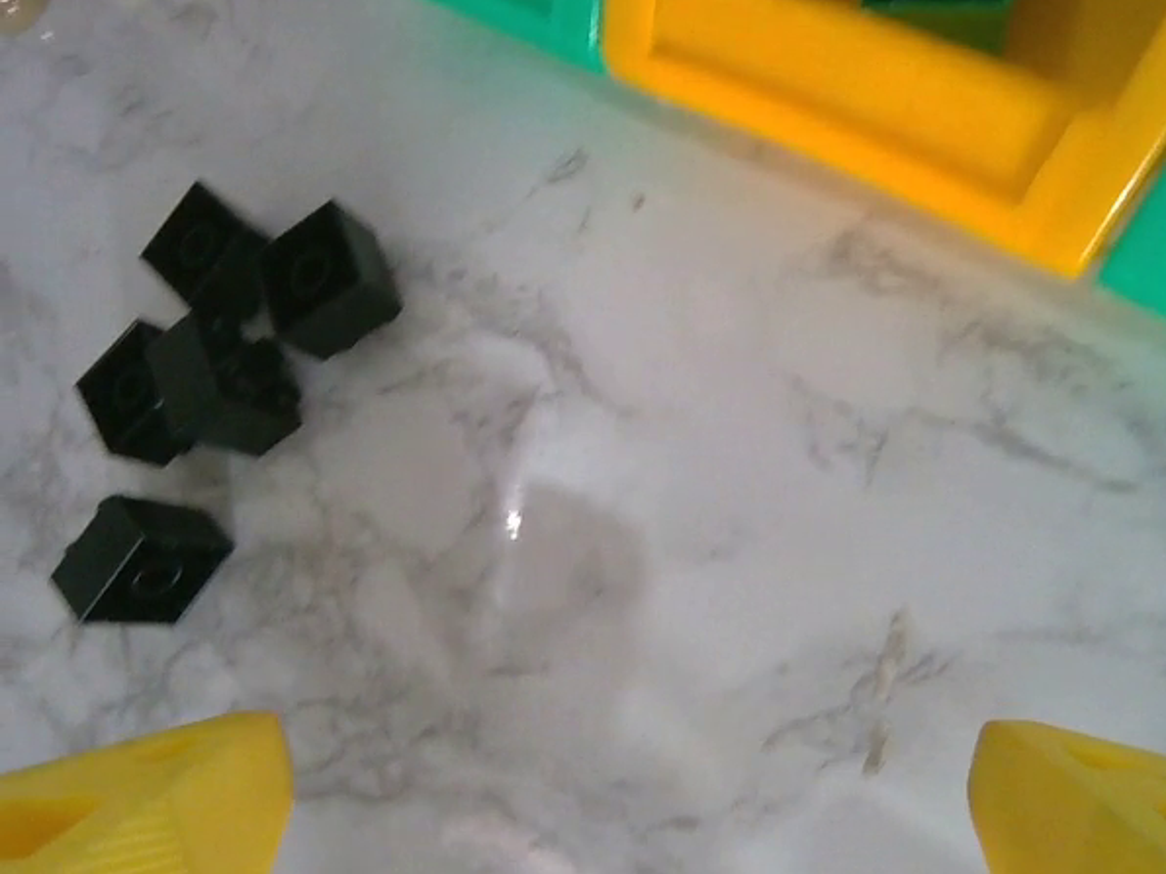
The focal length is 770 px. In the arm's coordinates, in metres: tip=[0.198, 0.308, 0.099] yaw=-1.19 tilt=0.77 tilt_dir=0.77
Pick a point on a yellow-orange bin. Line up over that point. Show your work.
Yellow-orange bin: pixel (1028, 147)
Going straight down, the gripper lands at: (768, 720)
Error right in the picture ≈ 0.060 m
Error up in the picture ≈ 0.102 m
Picture right, in the arm's axes = (cos(yaw), sin(yaw)) = (cos(-1.19), sin(-1.19)) = (0.372, -0.928)
Picture up, in the arm's axes = (-sin(yaw), cos(yaw)) = (0.928, 0.372)
Move = error right × picture right + error up × picture up = 0.060 × (0.372, -0.928) + 0.102 × (0.928, 0.372) = (0.117, -0.018) m
Target = tip + move = (0.198, 0.308) + (0.117, -0.018) = (0.315, 0.290) m
Distance to move = √(0.117² + (-0.018)²) = 0.118 m
Lined up before the move (within 0.02 m)? 0.118 ≥ 0.02, so no
